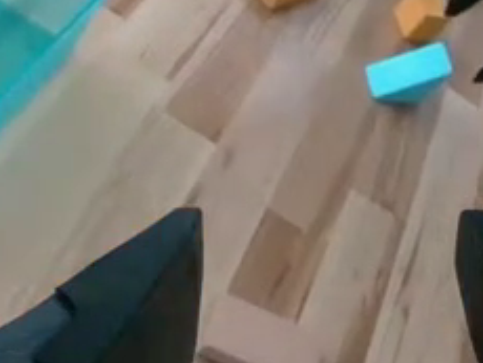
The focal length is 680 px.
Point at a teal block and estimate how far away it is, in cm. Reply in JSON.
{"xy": [404, 76], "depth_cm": 48.8}
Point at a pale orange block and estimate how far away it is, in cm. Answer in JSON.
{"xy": [255, 340], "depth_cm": 34.5}
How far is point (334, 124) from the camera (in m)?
0.460
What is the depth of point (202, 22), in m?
0.456
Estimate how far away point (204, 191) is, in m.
0.386
